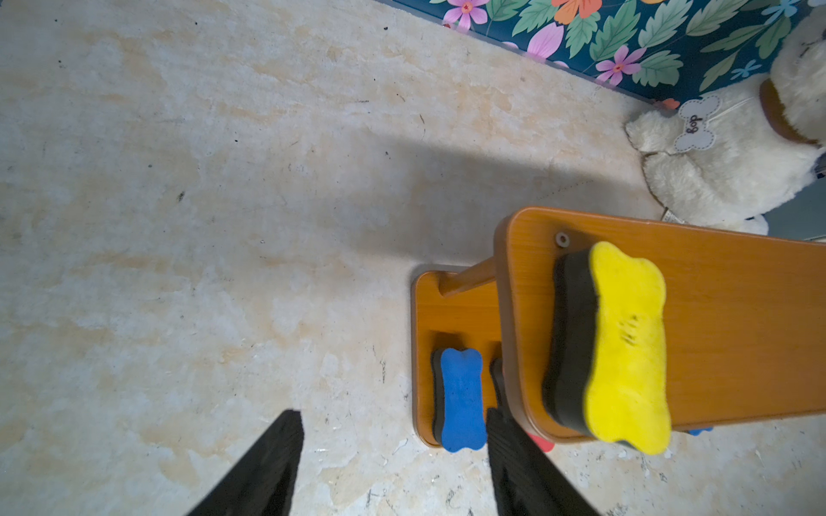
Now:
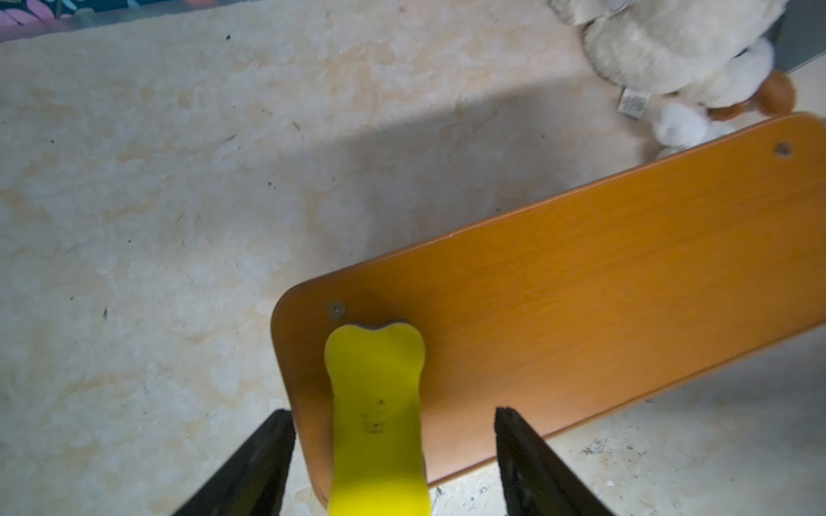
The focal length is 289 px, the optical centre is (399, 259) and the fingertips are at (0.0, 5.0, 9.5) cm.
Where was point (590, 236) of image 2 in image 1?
[738, 271]
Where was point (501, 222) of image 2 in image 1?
[680, 230]
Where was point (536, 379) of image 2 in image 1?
[694, 367]
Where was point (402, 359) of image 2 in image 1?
[650, 288]
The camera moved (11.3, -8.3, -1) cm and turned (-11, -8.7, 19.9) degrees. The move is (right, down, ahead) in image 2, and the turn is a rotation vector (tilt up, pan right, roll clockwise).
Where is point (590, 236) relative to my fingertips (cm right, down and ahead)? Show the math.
Same point in image 1: (738, 271)
Lens distortion: small
Without the rotation = (738, 271) rotated by (11, 8.7, -19.9) degrees = (859, 51)
Disparity in x = 859 − 590 = 269 px
Pixels from centre = 859 − 399 = 460 px
Depth = (focal length × move right − pixels from centre × move ahead) / disparity = (289 × 11.3 − 460 × (-1)) / 269 = (3265.7 − (-460)) / 269 = 3725.7 / 269 = 13.9 cm
Right of the camera ≈ 9.3 cm
Down from the camera ≈ -1.0 cm
Offset = (right, down, depth) − fingertips = (9.3, -1.0, 13.9) − (0.0, 5.0, 9.5) = (9.3, -6.0, 4.4) cm
Between the fingers? no
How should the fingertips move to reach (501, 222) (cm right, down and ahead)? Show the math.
Same point in image 1: (680, 230)
Lens distortion: small
Without the rotation = (680, 230) rotated by (11, 8.7, -19.9) degrees = (763, 30)
Disparity in x = 763 − 501 = 262 px
Pixels from centre = 763 − 399 = 364 px
Depth = (focal length × move right − pixels from centre × move ahead) / disparity = (289 × 11.3 − 364 × (-1)) / 262 = (3265.7 − (-364)) / 262 = 3629.7 / 262 = 13.9 cm
Right of the camera = (x − centre x) × depth / focal length = (501 − 399) × 13.9 / 289 = 4.9 cm
Down from the camera = (y − centre y) × depth / focal length = (222 − 259) × 13.9 / 289 = -1.8 cm
Offset = (right, down, depth) − fingertips = (4.9, -1.8, 13.9) − (0.0, 5.0, 9.5) = (4.9, -6.8, 4.4) cm
Between the fingers? no
